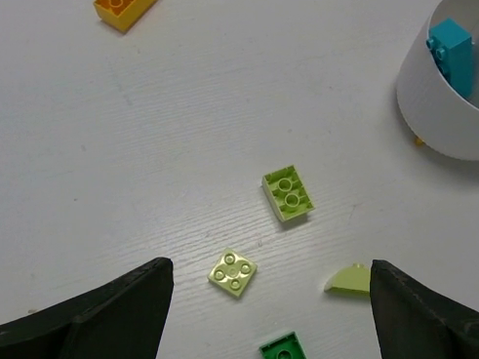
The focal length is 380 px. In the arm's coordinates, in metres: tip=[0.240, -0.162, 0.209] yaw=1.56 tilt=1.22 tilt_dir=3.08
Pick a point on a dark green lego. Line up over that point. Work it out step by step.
Dark green lego: at (285, 358)
Where the gripper would land: (246, 315)
Gap right in the image: about 0.032 m
Gap up in the image: about -0.036 m
Image right, in the arm's axes = (cos(yaw), sin(yaw)) = (cos(1.56), sin(1.56)) = (0.011, 1.000)
Image up, in the arm's axes = (-sin(yaw), cos(yaw)) = (-1.000, 0.011)
Move = gap right * image right + gap up * image up = 0.032 * (0.011, 1.000) + (-0.036) * (-1.000, 0.011) = (0.036, 0.032) m
Goal = tip + move = (0.240, -0.162) + (0.036, 0.032) = (0.276, -0.130) m
Distance to move = sqrt(0.036^2 + 0.032^2) = 0.048 m
Lined up already (within 0.02 m)? 0.048 >= 0.02, so no
